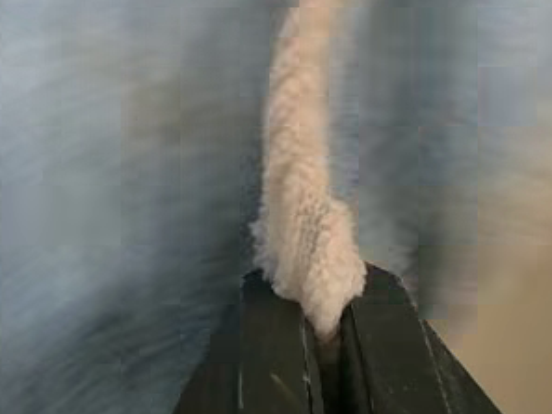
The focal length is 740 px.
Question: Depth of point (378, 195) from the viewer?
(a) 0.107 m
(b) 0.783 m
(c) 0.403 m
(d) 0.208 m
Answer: a

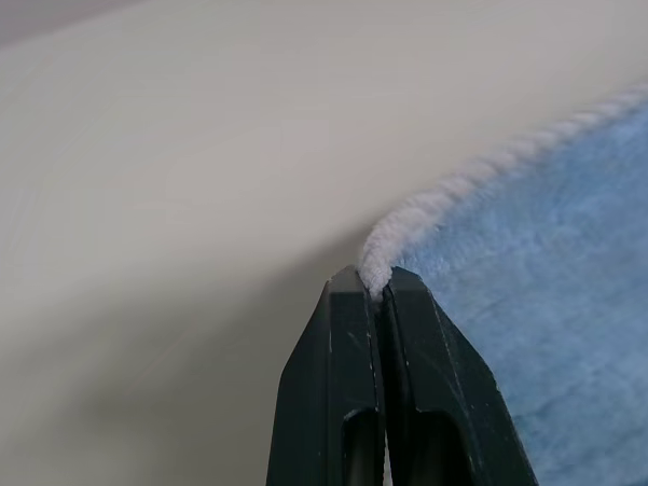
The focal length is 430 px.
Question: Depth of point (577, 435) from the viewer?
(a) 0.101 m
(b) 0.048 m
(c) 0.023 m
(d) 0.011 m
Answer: a

